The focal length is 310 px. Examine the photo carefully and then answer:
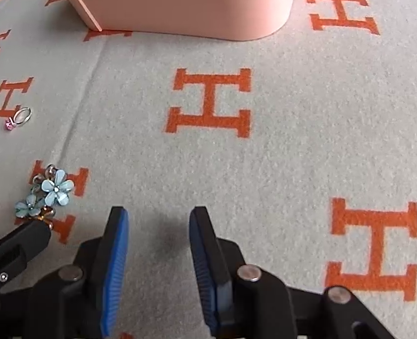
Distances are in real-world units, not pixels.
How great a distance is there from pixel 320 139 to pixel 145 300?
0.362 ft

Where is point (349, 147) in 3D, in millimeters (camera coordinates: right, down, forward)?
(68, -9, 135)

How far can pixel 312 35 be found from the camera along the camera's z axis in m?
0.16

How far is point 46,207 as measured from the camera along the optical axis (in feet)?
0.50

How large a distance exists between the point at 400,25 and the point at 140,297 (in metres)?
0.22

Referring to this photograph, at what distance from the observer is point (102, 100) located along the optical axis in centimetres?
17.8

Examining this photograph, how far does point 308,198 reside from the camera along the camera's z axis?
0.13 meters

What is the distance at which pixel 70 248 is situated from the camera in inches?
5.66

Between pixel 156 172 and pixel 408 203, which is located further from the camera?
pixel 156 172

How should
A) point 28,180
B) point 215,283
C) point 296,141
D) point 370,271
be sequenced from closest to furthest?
point 215,283, point 370,271, point 296,141, point 28,180

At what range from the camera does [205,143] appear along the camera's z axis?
152mm

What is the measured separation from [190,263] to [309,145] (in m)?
0.08

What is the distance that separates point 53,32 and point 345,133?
24.7 centimetres

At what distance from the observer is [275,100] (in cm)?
15.3

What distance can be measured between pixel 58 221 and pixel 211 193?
0.280ft

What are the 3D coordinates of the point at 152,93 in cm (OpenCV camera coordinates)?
(-3.3, -4.4, 17.1)

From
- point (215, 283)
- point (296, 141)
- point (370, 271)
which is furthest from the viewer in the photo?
point (296, 141)

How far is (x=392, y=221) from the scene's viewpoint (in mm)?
118

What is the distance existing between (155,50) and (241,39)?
0.06 meters

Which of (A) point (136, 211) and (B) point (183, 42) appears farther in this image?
(B) point (183, 42)

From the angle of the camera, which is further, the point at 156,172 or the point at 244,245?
the point at 156,172

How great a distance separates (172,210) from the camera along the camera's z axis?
0.14 metres

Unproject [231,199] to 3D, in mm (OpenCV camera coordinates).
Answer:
(11, 14, 138)
